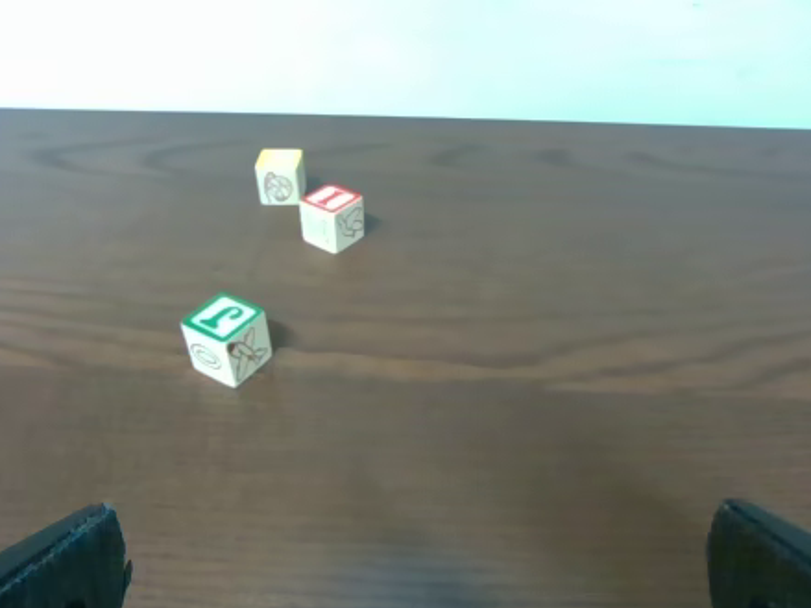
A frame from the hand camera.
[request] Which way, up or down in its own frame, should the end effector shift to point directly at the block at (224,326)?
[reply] down
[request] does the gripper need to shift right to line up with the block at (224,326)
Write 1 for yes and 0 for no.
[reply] 0
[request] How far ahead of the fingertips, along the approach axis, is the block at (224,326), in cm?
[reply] 18.8
